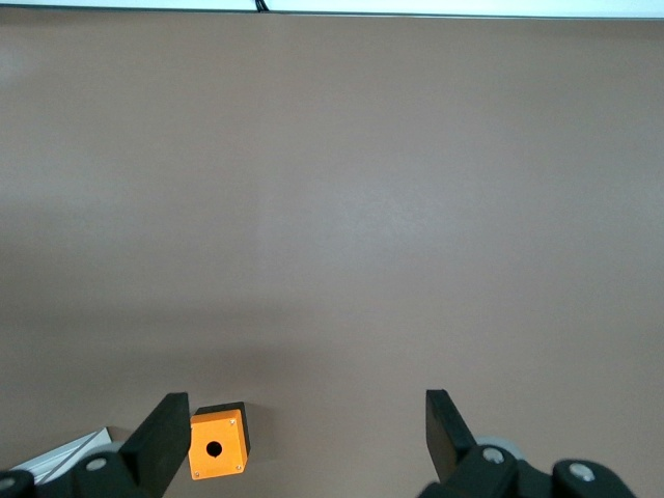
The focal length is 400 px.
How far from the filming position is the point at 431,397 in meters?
0.138

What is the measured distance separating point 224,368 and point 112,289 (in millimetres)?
209

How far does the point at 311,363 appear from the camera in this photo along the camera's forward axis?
24.40 inches

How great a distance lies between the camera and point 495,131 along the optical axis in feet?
2.055

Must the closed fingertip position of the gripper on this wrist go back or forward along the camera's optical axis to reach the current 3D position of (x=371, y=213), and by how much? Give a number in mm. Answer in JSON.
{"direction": "forward", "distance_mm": 457}

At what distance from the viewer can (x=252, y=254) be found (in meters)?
0.615

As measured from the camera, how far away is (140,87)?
0.608m

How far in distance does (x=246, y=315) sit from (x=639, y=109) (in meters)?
0.701

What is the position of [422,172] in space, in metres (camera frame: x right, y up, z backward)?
(0.137, 0.121, -0.623)

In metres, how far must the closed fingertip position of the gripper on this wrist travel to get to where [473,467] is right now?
0.079

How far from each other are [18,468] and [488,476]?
2.531ft

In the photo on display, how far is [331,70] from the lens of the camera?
0.617m

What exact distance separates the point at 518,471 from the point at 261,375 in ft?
1.833

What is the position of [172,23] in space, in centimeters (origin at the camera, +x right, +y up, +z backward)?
(-24.8, 34.8, -60.9)

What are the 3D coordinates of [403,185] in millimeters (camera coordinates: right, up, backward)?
(106, 101, -622)

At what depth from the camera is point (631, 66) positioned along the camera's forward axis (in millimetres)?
633

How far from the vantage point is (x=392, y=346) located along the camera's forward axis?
62.4 cm

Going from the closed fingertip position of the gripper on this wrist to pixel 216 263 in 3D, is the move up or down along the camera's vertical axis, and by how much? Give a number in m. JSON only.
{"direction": "up", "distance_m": 0.041}

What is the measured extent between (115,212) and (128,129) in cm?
12.8

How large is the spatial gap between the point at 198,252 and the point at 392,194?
31.1 centimetres

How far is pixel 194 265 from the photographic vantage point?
2.010ft

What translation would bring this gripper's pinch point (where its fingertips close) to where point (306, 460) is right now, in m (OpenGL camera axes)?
(-0.033, -0.266, -0.458)
